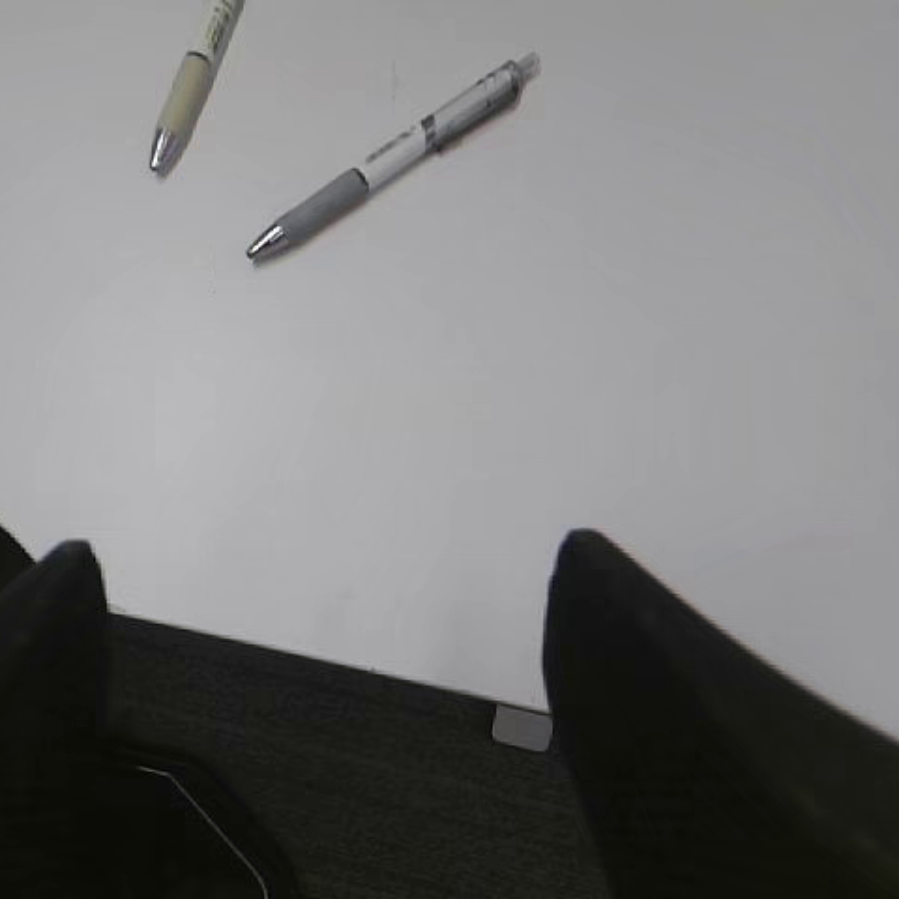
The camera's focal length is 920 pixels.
(1) Say the move that gets the fingers lined up with the pen @ (499, 88).
Solution: 72 millimeters right, 40 millimeters up
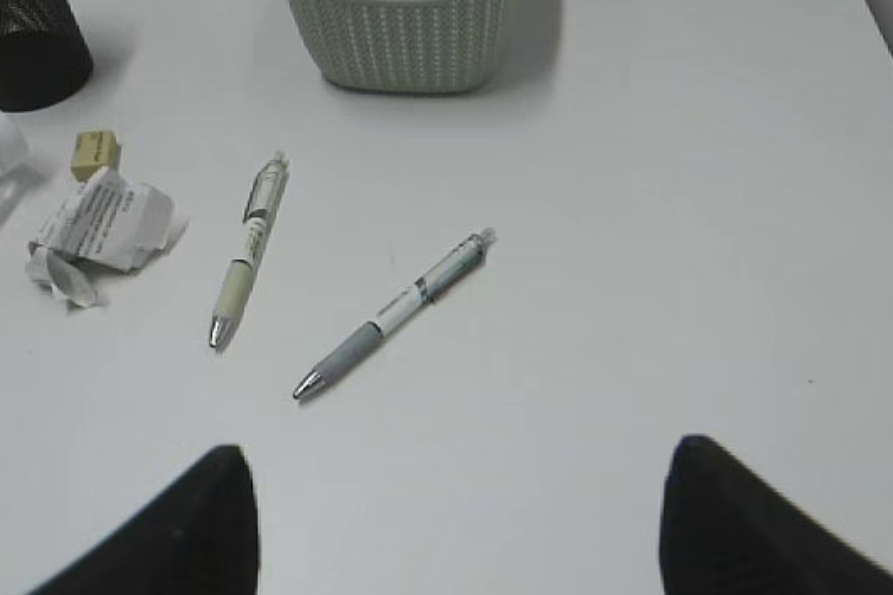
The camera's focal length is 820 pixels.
(2) Say the move that gets the fingers lined up with the basket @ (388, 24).
Solution: 36 millimeters left, 36 millimeters up
